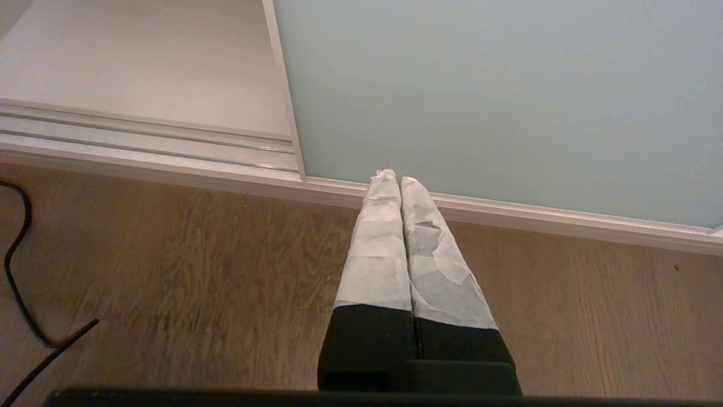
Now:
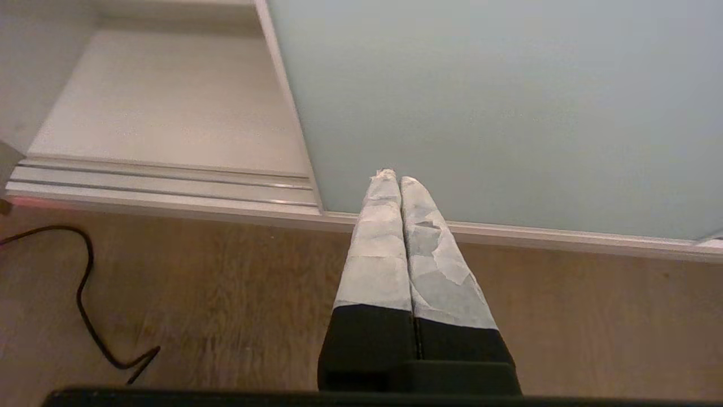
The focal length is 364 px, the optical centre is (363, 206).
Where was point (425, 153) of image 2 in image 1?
[428, 96]
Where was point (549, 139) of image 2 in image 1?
[576, 82]
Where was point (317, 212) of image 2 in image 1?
[298, 178]
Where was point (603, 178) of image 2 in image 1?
[628, 143]
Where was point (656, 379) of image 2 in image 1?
[666, 380]
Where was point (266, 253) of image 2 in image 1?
[237, 223]
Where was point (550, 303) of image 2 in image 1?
[552, 293]
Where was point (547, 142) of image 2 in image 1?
[573, 86]
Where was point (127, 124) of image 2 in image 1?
[86, 70]
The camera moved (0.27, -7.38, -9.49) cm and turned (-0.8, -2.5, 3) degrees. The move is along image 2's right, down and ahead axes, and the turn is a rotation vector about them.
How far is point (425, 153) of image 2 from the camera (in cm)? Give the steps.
In image 1: (428, 96)
Lens distortion: small
Without the rotation = (428, 96) rotated by (0.8, 2.5, -3) degrees = (439, 86)
Disparity in y = 86 - 153 = -67 px
Pixels from centre = 86 - 206 = -120 px
Depth = (focal length * move down - pixels from centre * move ahead) / disparity = (364 * (-7.38) - (-120) * (-9.49)) / (-67) = (-2686.32 - 1138.8) / (-67) = -3825.12 / (-67) = 57.1 cm
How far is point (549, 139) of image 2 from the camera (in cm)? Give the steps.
In image 1: (576, 82)
Lens distortion: small
Without the rotation = (576, 82) rotated by (0.8, 2.5, -3) degrees = (592, 61)
Disparity in y = 61 - 139 = -78 px
Pixels from centre = 61 - 206 = -145 px
Depth = (focal length * move down - pixels from centre * move ahead) / disparity = (364 * (-7.38) - (-145) * (-9.49)) / (-78) = (-2686.32 - 1376.05) / (-78) = -4062.37 / (-78) = 52.1 cm
